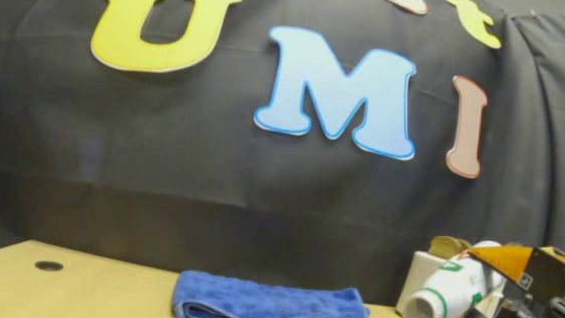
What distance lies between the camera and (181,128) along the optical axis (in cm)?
69.1

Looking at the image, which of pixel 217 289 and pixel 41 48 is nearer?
pixel 217 289

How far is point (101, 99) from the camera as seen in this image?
0.641m

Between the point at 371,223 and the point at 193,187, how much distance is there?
0.418 m

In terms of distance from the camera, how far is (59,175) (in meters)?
0.599

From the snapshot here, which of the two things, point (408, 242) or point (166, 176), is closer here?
point (166, 176)

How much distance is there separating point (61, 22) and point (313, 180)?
0.762 m

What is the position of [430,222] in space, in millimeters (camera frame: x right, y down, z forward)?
(392, 159, 778)

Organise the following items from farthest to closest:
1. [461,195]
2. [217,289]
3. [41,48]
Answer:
[461,195]
[41,48]
[217,289]

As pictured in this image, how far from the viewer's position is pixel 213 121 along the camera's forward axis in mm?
713

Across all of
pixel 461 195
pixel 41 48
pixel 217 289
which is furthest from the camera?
pixel 461 195

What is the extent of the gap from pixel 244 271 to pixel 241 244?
0.072 meters

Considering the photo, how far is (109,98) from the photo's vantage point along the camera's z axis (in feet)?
2.123

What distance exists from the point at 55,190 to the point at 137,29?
1.558 feet

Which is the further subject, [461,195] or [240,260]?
[461,195]

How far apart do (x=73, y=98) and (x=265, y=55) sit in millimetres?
463

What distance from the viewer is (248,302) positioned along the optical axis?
490 millimetres

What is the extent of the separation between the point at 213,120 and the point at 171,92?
4.66 inches

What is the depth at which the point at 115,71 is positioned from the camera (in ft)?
2.148

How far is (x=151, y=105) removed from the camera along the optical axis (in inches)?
26.70

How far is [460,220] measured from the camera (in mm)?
796

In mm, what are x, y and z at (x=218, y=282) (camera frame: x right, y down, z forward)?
(-116, 258, 560)

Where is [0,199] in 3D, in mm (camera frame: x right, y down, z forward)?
(-647, 63, 552)
